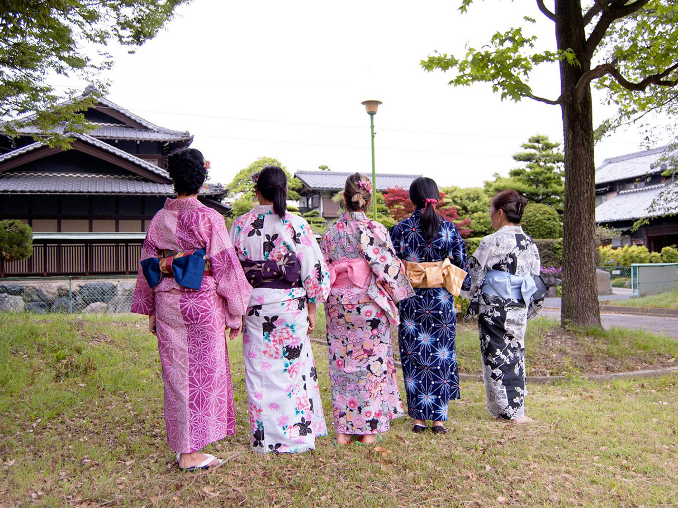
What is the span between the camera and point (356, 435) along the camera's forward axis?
13.4 ft

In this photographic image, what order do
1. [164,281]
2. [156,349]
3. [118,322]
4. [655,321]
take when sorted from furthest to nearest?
[655,321] > [118,322] > [156,349] > [164,281]

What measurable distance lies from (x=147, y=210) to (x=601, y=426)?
18456 millimetres

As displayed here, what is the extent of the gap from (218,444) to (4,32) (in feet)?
15.8

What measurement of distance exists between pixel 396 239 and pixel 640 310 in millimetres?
12982

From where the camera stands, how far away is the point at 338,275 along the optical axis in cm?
418

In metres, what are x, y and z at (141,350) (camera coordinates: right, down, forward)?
(-2.67, 1.31, 6.95)

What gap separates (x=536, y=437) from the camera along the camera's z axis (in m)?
4.00

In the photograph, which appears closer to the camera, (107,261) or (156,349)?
(156,349)

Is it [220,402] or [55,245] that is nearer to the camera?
[220,402]

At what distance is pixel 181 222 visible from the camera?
139 inches

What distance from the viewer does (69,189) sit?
17855mm

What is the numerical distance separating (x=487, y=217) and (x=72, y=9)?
23.0 m

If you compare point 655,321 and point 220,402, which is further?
point 655,321

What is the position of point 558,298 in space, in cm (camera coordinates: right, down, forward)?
(848, 174, 1977)

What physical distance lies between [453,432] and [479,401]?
4.17 ft

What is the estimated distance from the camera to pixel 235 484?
3.23m

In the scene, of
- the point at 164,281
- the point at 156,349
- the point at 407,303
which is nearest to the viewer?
the point at 164,281

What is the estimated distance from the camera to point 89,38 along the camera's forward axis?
21.1 ft

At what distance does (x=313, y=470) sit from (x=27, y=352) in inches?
170

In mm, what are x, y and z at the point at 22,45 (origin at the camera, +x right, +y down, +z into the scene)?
(-3603, -2374, 5846)

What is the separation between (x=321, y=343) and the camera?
9.28 metres

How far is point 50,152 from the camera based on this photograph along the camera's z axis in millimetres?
19077
